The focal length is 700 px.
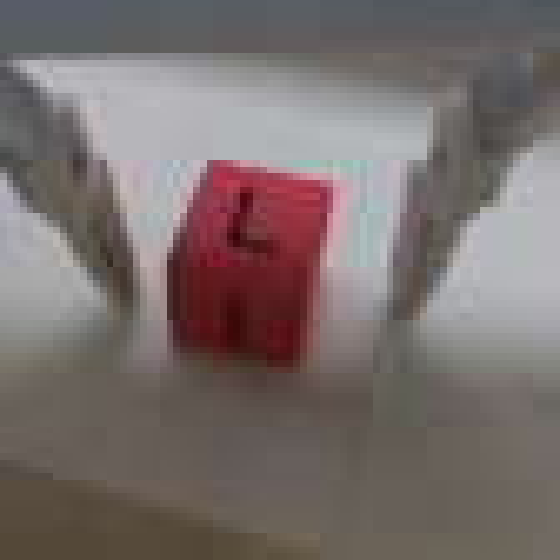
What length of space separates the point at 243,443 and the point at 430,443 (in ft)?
0.151

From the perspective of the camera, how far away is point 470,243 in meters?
0.215

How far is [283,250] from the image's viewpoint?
0.161 m

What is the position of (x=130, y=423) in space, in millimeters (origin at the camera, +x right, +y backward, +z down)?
(-38, -172, 35)

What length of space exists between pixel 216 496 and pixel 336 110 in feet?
0.478

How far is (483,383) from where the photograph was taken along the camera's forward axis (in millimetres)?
185

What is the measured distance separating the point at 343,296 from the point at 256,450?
5.3 centimetres

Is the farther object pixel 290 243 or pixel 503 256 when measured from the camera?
pixel 503 256

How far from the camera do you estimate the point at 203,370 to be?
182mm

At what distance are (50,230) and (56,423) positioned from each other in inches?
2.51

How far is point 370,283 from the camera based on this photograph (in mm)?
203

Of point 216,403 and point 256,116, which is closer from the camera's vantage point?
point 216,403

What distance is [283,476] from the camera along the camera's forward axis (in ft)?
0.544

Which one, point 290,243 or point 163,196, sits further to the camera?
point 163,196

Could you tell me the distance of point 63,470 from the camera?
0.537 ft

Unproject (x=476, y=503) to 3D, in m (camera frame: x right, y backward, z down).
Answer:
(0.044, -0.165, 0.052)

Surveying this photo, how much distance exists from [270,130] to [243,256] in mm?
91

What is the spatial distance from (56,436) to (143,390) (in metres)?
0.023

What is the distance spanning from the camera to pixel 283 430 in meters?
0.173

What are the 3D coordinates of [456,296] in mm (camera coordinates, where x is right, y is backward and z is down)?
(49, -202, 5)

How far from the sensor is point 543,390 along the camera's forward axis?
18.5cm
